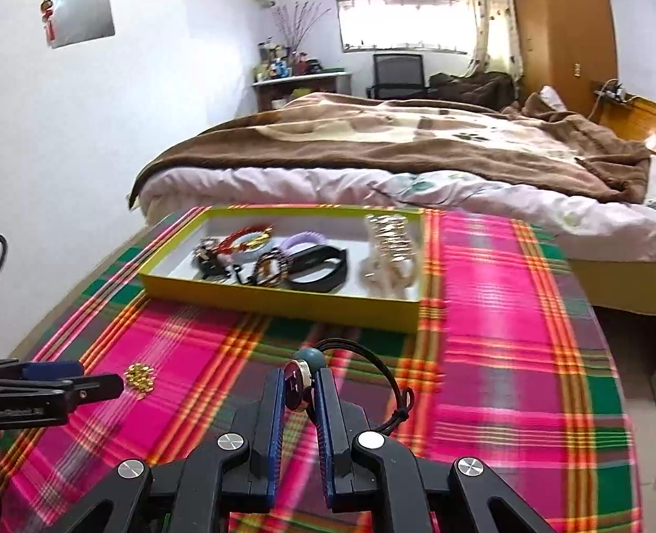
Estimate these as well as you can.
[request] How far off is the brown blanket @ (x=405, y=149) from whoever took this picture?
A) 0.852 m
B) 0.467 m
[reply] A
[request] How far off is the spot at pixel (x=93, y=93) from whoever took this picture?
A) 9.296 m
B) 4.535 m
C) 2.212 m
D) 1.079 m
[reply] D
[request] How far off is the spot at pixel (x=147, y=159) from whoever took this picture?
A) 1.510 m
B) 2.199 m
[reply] A
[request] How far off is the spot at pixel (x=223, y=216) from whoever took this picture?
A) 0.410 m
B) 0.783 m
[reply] A
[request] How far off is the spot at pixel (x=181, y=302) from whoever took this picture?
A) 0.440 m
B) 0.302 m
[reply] B
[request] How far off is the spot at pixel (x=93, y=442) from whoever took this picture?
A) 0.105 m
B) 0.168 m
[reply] B
